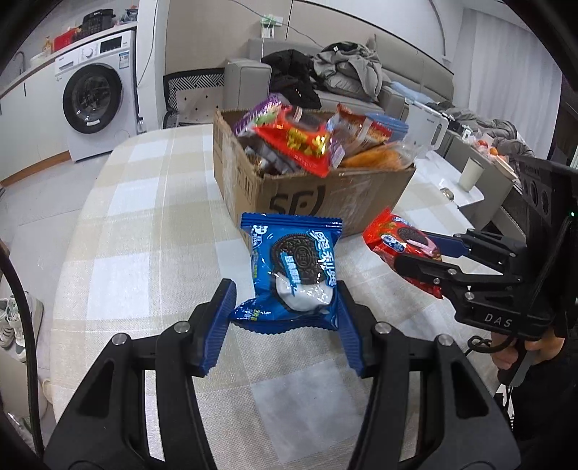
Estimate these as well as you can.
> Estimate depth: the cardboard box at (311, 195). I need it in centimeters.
About 21.8 cm.
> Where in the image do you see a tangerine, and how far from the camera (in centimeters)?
This image doesn't seem to have a tangerine in it.
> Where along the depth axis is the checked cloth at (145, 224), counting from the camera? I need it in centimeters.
About 27.6 cm.
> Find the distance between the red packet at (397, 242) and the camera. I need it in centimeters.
About 15.9 cm.
